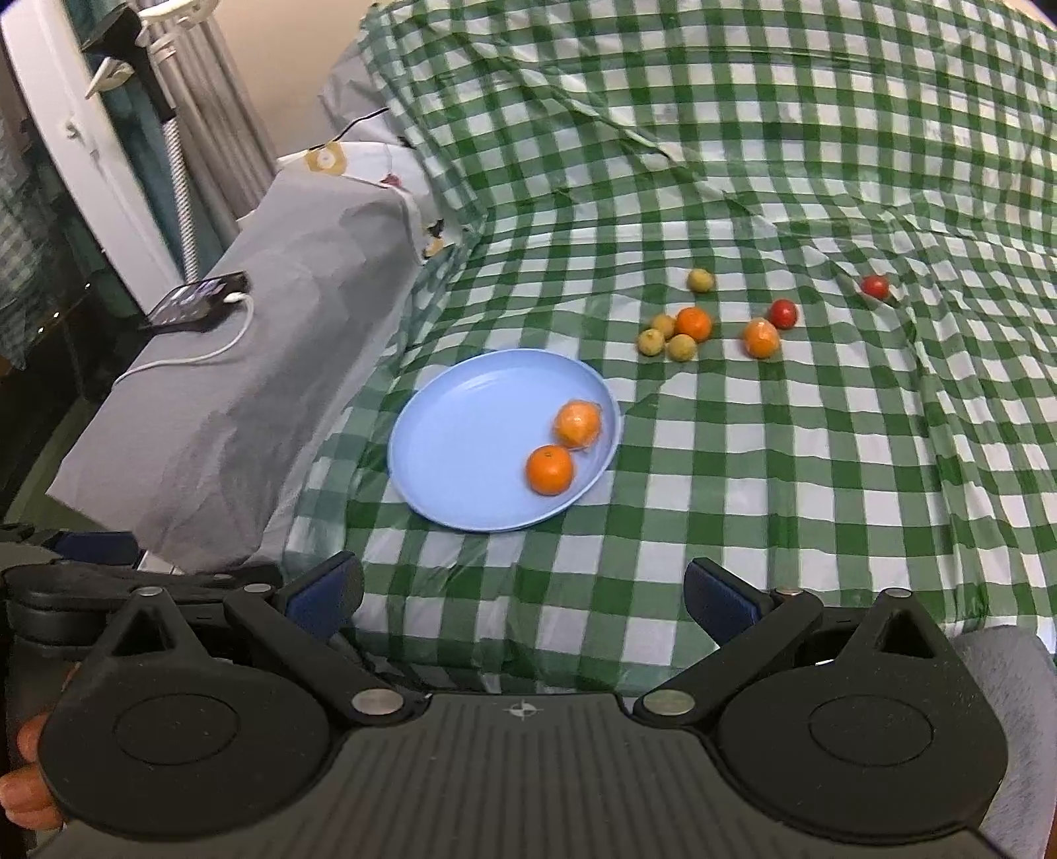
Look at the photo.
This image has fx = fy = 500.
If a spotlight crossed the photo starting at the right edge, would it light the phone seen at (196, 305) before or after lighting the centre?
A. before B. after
B
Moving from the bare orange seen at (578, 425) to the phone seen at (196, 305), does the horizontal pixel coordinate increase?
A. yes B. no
B
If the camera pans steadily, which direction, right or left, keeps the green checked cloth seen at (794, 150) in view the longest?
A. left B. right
B
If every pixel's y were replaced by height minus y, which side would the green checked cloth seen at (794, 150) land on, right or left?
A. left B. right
B
